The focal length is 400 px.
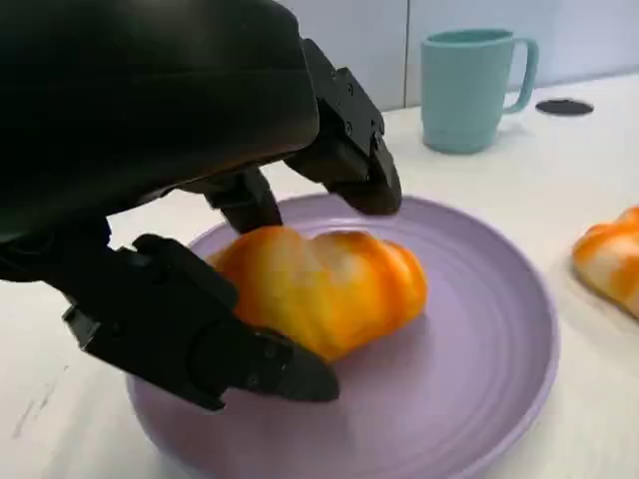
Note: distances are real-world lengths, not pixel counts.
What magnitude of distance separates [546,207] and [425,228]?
0.101m

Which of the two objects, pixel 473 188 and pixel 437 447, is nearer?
pixel 437 447

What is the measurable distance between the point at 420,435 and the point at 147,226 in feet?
0.820

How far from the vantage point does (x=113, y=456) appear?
0.520 feet

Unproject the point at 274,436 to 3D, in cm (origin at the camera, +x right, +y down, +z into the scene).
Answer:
(-2.0, 7.8, 15.5)

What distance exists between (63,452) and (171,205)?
20.8cm

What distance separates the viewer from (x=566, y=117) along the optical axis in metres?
0.404

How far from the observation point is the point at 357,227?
0.259m

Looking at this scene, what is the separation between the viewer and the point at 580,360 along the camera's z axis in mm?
174

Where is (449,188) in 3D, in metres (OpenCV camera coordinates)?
(0.098, -0.042, 0.308)

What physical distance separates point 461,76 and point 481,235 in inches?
6.81

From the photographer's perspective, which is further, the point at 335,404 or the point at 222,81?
the point at 335,404

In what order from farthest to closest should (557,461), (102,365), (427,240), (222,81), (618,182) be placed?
(618,182)
(427,240)
(102,365)
(557,461)
(222,81)

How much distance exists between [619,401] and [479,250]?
0.090m

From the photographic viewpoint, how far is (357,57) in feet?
1.429

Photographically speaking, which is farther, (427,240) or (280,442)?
(427,240)

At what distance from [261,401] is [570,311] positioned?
6.18 inches

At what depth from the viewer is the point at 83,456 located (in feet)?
0.523

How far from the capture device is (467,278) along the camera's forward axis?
21.1 centimetres

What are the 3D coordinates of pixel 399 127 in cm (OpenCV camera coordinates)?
(8.0, -12.3, 42.3)

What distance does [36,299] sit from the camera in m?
0.245

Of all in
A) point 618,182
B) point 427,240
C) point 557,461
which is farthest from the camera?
point 618,182

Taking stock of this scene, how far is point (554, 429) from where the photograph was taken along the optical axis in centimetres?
15.0
